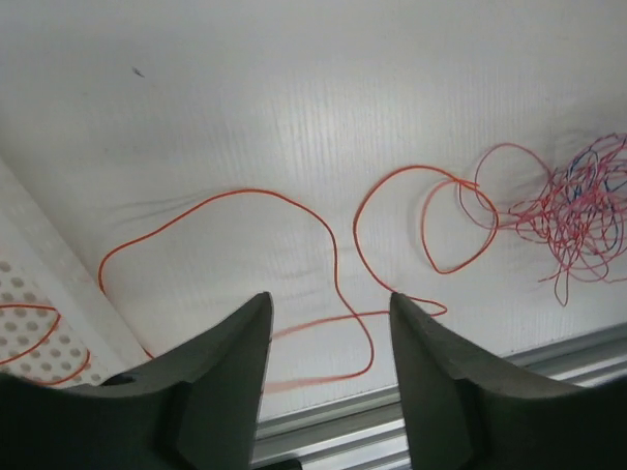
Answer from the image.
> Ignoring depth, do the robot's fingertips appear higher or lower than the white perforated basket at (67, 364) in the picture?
higher
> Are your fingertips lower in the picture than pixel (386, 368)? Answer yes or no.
no
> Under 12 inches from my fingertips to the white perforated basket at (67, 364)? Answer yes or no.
yes
